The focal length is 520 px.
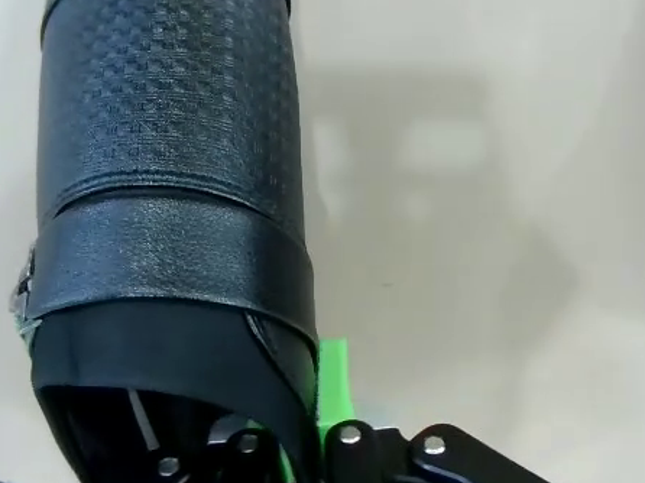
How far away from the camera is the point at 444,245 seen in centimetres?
19.4

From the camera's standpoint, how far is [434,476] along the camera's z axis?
0.092 m

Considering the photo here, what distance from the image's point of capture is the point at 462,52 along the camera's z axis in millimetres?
176

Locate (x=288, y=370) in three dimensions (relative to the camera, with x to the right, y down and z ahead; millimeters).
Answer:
(-7, 28, 109)

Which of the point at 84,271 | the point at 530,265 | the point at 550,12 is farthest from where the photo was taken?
the point at 530,265

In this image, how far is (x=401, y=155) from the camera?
0.185m

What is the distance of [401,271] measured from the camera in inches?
7.72

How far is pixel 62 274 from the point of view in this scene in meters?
0.100

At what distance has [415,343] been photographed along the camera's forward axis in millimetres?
204

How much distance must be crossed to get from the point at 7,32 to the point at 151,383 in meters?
0.158

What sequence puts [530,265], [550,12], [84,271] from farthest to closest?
[530,265]
[550,12]
[84,271]

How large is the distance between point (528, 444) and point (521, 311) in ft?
0.230

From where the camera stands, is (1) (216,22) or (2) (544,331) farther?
(2) (544,331)

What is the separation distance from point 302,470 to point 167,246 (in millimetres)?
56

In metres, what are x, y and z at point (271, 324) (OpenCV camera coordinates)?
(-0.011, 0.017, 0.108)

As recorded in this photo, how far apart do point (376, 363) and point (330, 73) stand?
11.3cm

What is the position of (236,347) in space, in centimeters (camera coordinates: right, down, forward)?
(-1.7, 2.1, 10.2)

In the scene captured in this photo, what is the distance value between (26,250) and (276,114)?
132 millimetres

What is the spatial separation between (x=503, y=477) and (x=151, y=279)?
0.254ft

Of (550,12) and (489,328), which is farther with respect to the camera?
(489,328)

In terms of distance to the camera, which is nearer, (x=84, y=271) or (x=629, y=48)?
(x=84, y=271)

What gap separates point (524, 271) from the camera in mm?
198

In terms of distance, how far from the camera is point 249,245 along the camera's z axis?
10.9 cm
